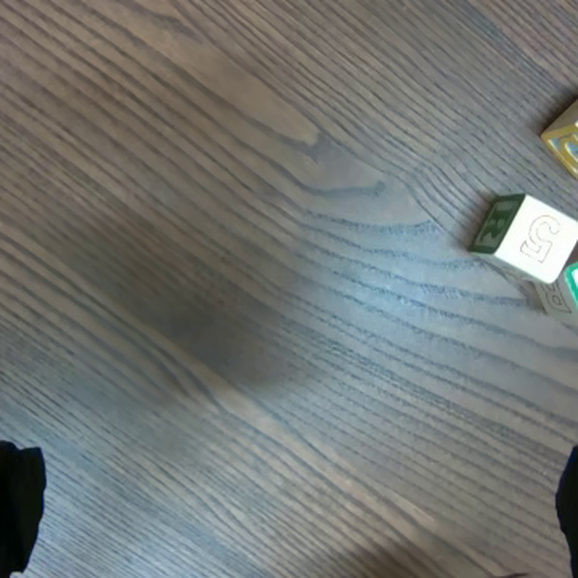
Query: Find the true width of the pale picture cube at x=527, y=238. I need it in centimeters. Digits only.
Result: 4
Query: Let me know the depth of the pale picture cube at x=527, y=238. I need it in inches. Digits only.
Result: 9
